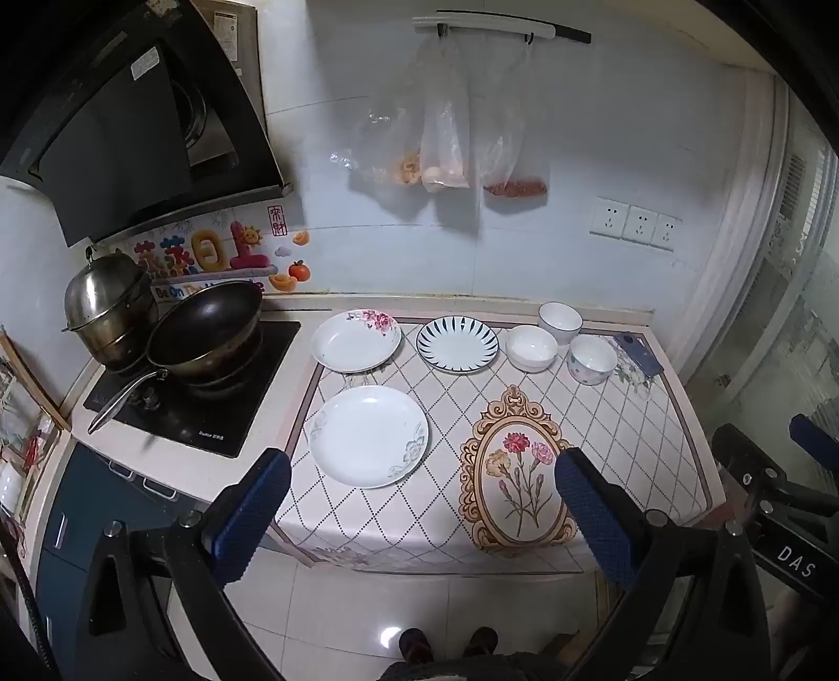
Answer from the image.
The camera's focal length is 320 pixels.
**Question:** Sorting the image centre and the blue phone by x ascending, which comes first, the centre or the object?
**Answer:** The centre.

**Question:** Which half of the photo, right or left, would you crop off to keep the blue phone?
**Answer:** Left.

